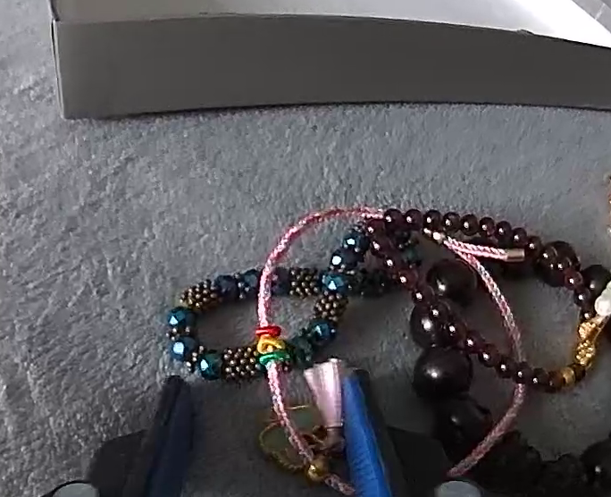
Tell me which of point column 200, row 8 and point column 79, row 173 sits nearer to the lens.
point column 79, row 173
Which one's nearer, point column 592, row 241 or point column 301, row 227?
point column 301, row 227
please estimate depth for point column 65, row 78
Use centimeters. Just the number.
14.9
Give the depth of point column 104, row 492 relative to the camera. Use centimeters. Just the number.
7.2
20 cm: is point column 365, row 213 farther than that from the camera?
Nope.
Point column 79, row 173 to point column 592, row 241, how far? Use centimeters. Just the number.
17.3
